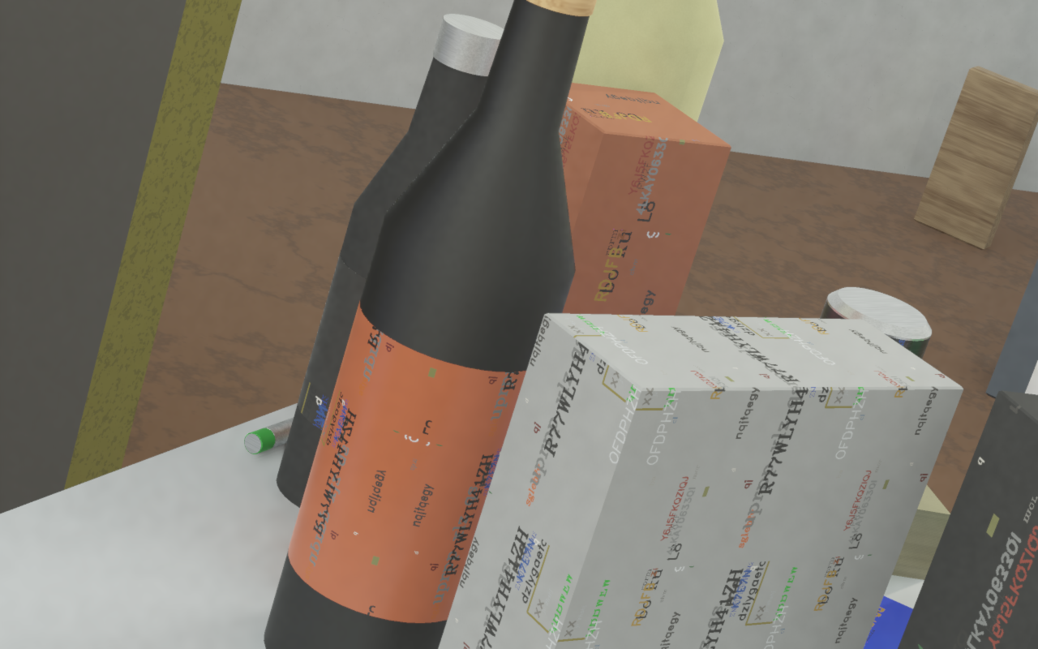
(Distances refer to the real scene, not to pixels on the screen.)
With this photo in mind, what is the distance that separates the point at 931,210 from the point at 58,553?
11.645 ft

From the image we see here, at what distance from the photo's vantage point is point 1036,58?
187.13 inches

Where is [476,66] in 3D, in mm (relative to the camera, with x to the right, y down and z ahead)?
(-18, -110, 1053)

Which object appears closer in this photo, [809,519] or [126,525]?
[809,519]

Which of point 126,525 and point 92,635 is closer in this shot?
point 92,635

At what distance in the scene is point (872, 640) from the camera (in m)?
1.137

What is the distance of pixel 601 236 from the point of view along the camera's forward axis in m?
1.076

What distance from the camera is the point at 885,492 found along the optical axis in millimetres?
912

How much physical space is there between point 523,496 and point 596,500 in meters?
0.040

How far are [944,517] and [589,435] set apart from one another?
445 millimetres

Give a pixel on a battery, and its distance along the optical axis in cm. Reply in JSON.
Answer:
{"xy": [268, 437], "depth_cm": 115.3}

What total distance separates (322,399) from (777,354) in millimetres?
283

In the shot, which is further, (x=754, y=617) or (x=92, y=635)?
(x=92, y=635)

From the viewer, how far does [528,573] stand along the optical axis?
2.819 feet

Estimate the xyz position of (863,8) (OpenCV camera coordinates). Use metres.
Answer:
(0.631, -0.579, 4.513)

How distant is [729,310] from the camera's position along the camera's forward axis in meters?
3.682

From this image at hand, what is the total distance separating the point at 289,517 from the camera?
1103 millimetres

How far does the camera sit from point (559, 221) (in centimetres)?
92.2
